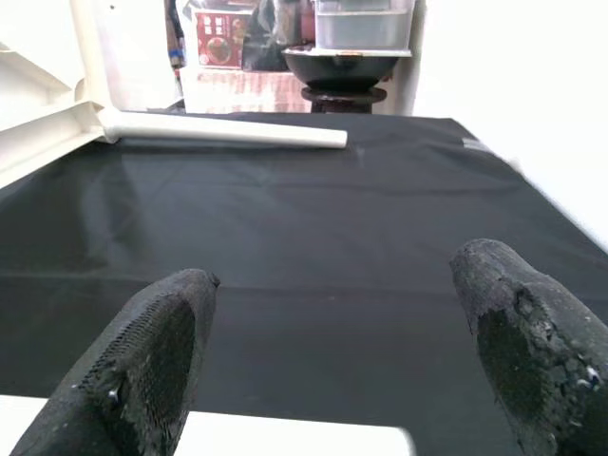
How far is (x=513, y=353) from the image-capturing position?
7.4 centimetres

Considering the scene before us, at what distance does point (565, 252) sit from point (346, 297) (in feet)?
0.765

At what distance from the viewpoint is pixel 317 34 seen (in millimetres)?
1073

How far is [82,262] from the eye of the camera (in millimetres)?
336

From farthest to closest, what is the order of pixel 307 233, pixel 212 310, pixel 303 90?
pixel 303 90 > pixel 307 233 > pixel 212 310

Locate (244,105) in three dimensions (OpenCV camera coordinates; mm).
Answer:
(-225, -447, 1459)

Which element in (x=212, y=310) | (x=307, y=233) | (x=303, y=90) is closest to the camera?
(x=212, y=310)

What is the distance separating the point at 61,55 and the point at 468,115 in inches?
26.84

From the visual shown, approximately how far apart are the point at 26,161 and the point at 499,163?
61.6cm

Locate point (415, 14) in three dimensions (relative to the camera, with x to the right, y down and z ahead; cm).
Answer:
(29.7, -55.7, 102.1)

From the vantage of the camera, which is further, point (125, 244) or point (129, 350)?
point (125, 244)

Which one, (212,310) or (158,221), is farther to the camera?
(158,221)

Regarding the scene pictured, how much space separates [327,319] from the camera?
0.289 meters

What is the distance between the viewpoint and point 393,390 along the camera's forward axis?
0.234m

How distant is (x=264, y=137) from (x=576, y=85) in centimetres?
40.5

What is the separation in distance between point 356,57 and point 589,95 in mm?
692

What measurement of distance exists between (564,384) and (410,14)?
111.4 cm

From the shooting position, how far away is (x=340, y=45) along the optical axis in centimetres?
103.6

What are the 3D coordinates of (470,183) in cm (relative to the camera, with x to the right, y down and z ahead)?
(21.9, -5.3, 50.5)

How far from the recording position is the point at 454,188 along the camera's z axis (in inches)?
19.52

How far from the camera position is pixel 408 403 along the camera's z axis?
0.226 meters

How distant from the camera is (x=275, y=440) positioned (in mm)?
205

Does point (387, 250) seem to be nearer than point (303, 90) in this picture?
Yes
